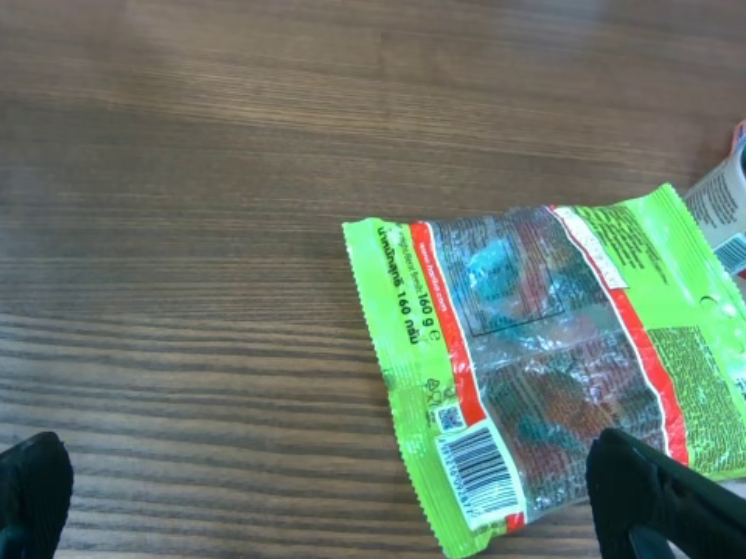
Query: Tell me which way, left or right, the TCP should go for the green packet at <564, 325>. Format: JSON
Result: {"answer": "right"}
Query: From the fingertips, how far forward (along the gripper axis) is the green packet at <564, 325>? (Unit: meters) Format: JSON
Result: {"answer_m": 0.111}
